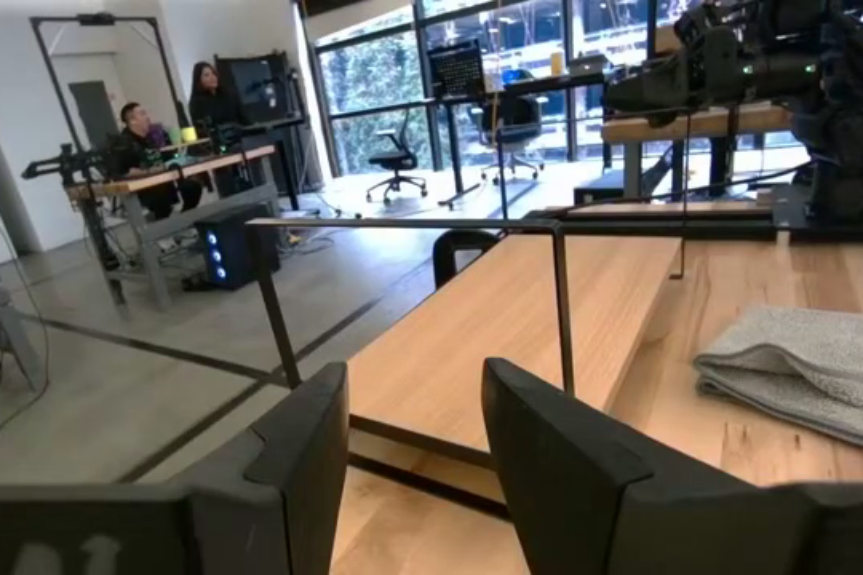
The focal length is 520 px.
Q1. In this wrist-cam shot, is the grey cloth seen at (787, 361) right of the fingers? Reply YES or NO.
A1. YES

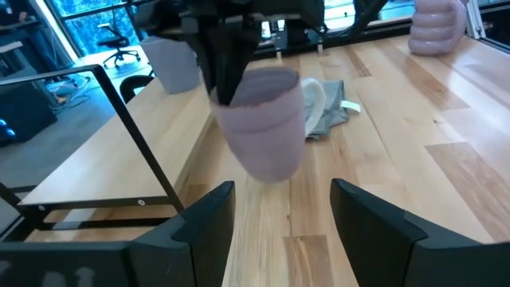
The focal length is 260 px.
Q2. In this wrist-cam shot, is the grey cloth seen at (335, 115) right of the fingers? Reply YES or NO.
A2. YES

